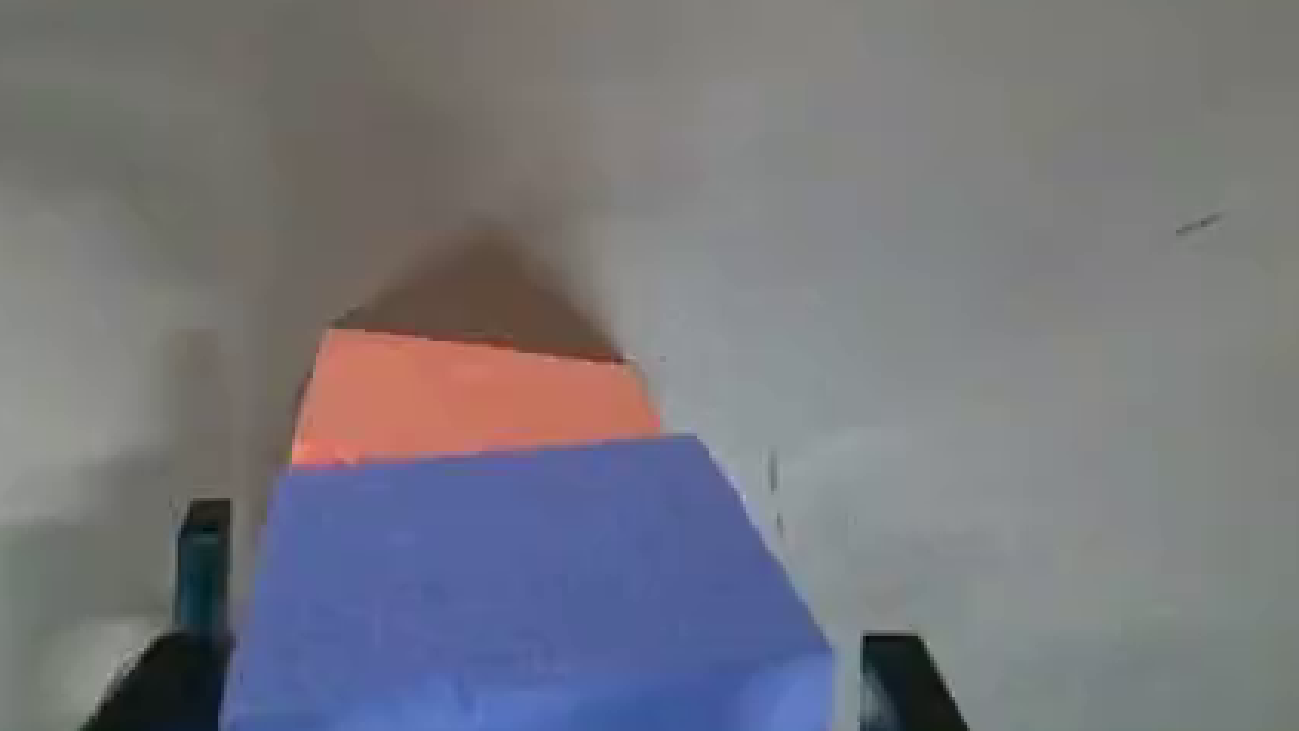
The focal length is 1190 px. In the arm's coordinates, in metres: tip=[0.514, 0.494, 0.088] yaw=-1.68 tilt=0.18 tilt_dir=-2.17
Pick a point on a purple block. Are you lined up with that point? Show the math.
Purple block: at (517, 646)
Going straight down, the gripper lands at: (550, 652)
Error right in the image ≈ -0.006 m
Error up in the image ≈ 0.020 m
Image right, in the arm's axes = (cos(yaw), sin(yaw)) = (cos(-1.68), sin(-1.68)) = (-0.109, -0.994)
Image up, in the arm's axes = (-sin(yaw), cos(yaw)) = (0.994, -0.109)
Move = error right · image right + error up · image up = -0.006 · (-0.109, -0.994) + 0.020 · (0.994, -0.109) = (0.021, 0.004) m
Target = tip + move = (0.514, 0.494) + (0.021, 0.004) = (0.535, 0.498) m
Distance to move = √(0.021² + 0.004²) = 0.021 m
Lined up (within 0.02 m)? 0.021 ≥ 0.02, so no
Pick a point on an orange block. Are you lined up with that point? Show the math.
Orange block: at (468, 397)
Going straight down, the gripper lands at: (550, 652)
Error right in the image ≈ -0.009 m
Error up in the image ≈ 0.017 m
Image right, in the arm's axes = (cos(yaw), sin(yaw)) = (cos(-1.68), sin(-1.68)) = (-0.109, -0.994)
Image up, in the arm's axes = (-sin(yaw), cos(yaw)) = (0.994, -0.109)
Move = error right · image right + error up · image up = -0.009 · (-0.109, -0.994) + 0.017 · (0.994, -0.109) = (0.018, 0.007) m
Target = tip + move = (0.514, 0.494) + (0.018, 0.007) = (0.532, 0.501) m
Distance to move = √(0.018² + 0.007²) = 0.019 m
Lined up (within 0.02 m)? 0.019 < 0.02, so yes
